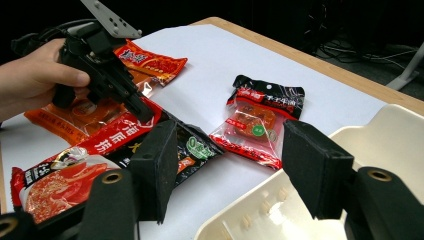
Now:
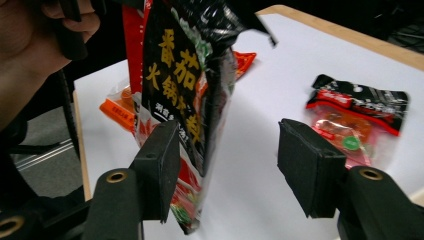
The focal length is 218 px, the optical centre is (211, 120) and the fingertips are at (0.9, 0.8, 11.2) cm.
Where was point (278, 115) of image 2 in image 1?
[204, 111]
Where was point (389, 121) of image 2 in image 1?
[290, 111]
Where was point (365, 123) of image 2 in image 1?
[271, 113]
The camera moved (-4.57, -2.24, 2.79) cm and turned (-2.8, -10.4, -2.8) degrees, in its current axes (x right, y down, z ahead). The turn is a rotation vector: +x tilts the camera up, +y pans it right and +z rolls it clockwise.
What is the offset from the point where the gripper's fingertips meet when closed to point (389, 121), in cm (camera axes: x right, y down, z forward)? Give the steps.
Same point in image 1: (290, 111)
Lens distortion: small
Without the rotation = (290, 111) rotated by (2.8, 10.4, 2.8) degrees = (339, 104)
Disparity in x = 339 − 389 = -50 px
Pixels from centre = 339 − 211 = 128 px
Depth = (focal length × move right − pixels from centre × move ahead) ÷ disparity = (218 × (-4.57) − 128 × 2.79) ÷ (-50) = (-996.26 − 357.12) ÷ (-50) = -1353.38 ÷ (-50) = 27.1 cm
Right of the camera ≈ 22.5 cm
Down from the camera ≈ 0.1 cm
From the fingertips = (right, down, depth) − fingertips = (22.5, 0.1, 27.1) − (0.9, 0.8, 11.2) = (21.6, -0.7, 15.9) cm
If I closed now, would that point be between the fingertips? no
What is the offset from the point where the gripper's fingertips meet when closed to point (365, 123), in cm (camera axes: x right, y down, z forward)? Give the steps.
Same point in image 1: (271, 113)
Lens distortion: small
Without the rotation = (271, 113) rotated by (2.8, 10.4, 2.8) degrees = (317, 106)
Disparity in x = 317 − 365 = -48 px
Pixels from centre = 317 − 211 = 106 px
Depth = (focal length × move right − pixels from centre × move ahead) ÷ disparity = (218 × (-4.57) − 106 × 2.79) ÷ (-48) = (-996.26 − 295.74) ÷ (-48) = -1292 ÷ (-48) = 26.9 cm
Right of the camera ≈ 19.3 cm
Down from the camera ≈ 0.3 cm
From the fingertips = (right, down, depth) − fingertips = (19.3, 0.3, 26.9) − (0.9, 0.8, 11.2) = (18.4, -0.5, 15.7) cm
If I closed now, would that point be between the fingertips? no
